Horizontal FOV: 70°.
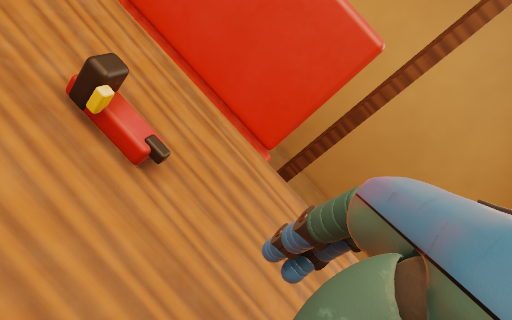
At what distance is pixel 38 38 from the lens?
0.55 meters

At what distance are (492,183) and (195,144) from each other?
2.05 metres

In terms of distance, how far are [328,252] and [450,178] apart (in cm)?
225.9

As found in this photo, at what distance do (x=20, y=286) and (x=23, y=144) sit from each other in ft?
0.56

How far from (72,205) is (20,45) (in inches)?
10.37

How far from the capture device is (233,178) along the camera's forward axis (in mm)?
661

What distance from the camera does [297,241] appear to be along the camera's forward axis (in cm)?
17.6

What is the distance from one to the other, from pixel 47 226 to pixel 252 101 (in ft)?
3.21

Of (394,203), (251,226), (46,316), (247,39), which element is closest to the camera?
(394,203)

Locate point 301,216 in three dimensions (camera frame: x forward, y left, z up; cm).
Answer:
(17.7, -2.2, -2.7)

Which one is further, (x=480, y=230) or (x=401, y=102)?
(x=401, y=102)

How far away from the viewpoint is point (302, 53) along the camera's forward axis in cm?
117.8

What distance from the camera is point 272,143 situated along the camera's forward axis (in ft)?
4.41

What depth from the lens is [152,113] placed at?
2.035 ft

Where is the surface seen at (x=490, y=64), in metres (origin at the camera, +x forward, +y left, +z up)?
(1.871, -1.201, 0.489)

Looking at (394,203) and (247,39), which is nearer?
(394,203)

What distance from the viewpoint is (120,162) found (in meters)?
0.51

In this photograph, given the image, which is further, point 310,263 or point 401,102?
point 401,102

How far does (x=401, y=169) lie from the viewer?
224.7 cm

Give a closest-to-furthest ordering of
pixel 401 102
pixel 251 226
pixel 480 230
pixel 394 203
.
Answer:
pixel 480 230 < pixel 394 203 < pixel 251 226 < pixel 401 102

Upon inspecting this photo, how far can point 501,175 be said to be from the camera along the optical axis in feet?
6.72

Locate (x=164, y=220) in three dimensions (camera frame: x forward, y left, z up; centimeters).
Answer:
(50.5, 12.6, -8.4)

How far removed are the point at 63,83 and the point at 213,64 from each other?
823 mm
